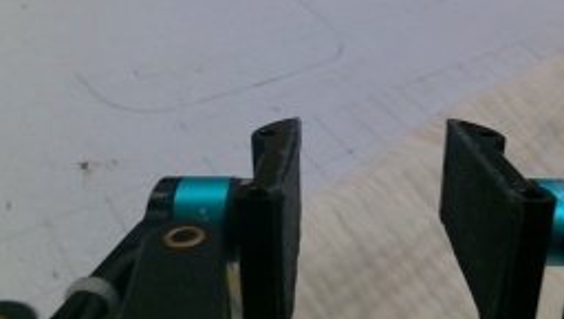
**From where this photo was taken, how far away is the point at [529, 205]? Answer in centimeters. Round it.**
Approx. 7 centimeters

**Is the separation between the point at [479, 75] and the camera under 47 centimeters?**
Yes

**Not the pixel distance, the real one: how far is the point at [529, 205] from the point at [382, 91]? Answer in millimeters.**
Approx. 191 millimeters

